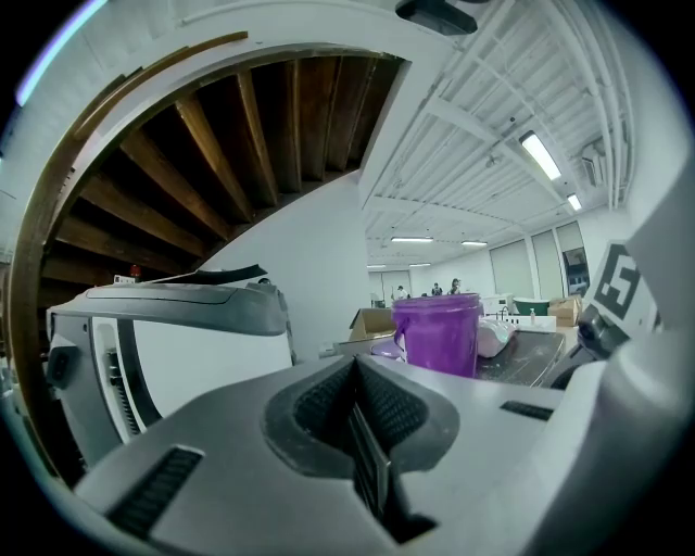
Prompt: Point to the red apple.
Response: No red apple visible

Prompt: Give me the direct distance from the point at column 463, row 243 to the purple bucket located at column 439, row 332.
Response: About 512 cm

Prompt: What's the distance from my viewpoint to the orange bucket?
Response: No orange bucket visible

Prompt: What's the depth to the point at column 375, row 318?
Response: About 113 cm

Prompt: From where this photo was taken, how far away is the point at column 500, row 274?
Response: About 413 cm

